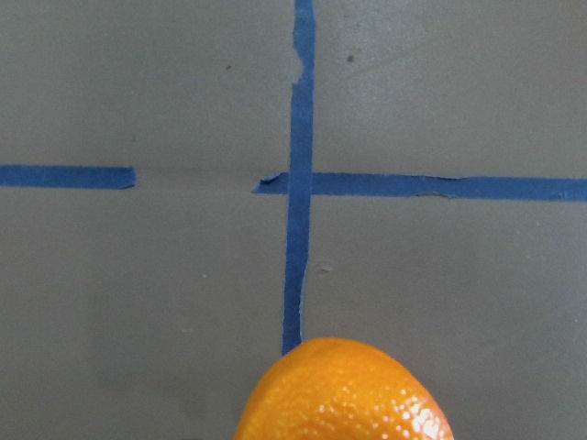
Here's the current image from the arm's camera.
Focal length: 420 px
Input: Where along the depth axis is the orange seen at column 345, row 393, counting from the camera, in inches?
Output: 5.1 inches
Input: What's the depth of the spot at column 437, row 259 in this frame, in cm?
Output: 18.0 centimetres
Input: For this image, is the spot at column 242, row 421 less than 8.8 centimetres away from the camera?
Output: no
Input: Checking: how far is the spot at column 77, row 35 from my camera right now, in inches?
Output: 7.7 inches
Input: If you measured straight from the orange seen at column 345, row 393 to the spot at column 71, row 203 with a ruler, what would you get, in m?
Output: 0.141 metres
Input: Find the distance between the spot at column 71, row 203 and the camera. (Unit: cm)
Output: 18.6 centimetres
